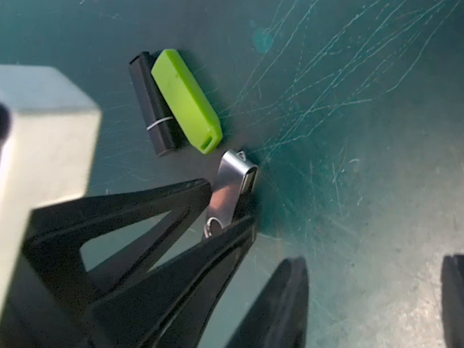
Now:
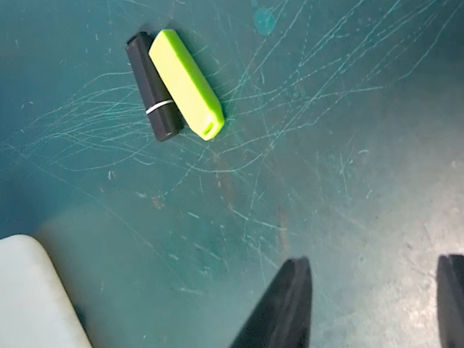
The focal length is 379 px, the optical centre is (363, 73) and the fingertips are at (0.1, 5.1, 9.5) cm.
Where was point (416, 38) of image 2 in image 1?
[402, 54]
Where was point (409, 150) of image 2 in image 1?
[396, 158]
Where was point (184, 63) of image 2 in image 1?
[185, 81]
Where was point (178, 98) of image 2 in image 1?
[179, 115]
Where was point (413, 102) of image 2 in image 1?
[399, 112]
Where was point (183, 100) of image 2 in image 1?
[183, 116]
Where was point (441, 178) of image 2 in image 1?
[426, 184]
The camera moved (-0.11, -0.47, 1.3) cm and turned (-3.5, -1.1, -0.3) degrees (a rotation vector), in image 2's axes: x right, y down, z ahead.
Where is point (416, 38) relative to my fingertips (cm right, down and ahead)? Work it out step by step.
Match in image 1: (402, 54)
Lens distortion: small
Corrected for the turn = (402, 54) rotated by (3.5, 1.1, 0.3) degrees = (410, 31)
Parallax in y = 31 − 38 = -7 px, too small to triangulate
Estimated depth ≈ 14.1 cm
Right of the camera = (x − centre x) × depth ÷ focal length = (416 − 363) × 14.1 ÷ 379 = 2.0 cm
Down from the camera = (y − centre y) × depth ÷ focal length = (38 − 73) × 14.1 ÷ 379 = -1.3 cm
Offset = (right, down, depth) − fingertips = (2.0, -1.3, 14.1) − (0.1, 5.1, 9.5) = (1.9, -6.4, 4.6) cm
Between the fingers? no
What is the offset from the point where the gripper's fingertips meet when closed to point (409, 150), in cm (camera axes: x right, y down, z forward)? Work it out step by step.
Match in image 1: (396, 158)
Lens distortion: small, but non-square pixels can throw off triangulation
Estimated depth ≈ 14.8 cm
Right of the camera ≈ 1.8 cm
Down from the camera ≈ 2.8 cm
Offset = (right, down, depth) − fingertips = (1.8, 2.8, 14.8) − (0.1, 5.1, 9.5) = (1.7, -2.3, 5.3) cm
Between the fingers? no
